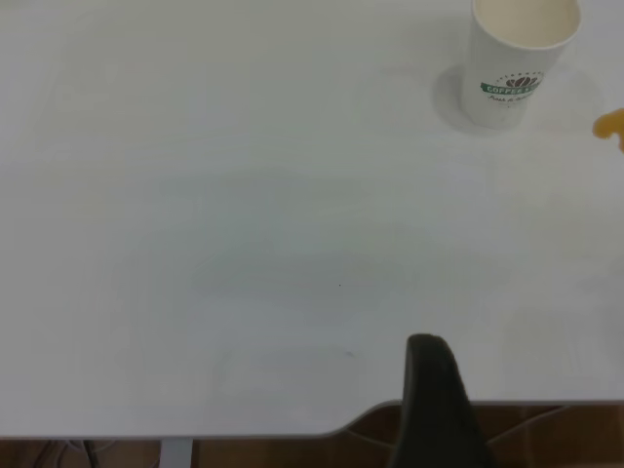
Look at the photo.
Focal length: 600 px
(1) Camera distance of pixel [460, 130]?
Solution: 58.1 centimetres
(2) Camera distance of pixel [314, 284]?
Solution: 51.1 centimetres
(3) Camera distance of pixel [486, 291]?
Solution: 50.8 centimetres
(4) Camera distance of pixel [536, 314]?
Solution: 50.0 centimetres
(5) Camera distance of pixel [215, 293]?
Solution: 50.7 centimetres
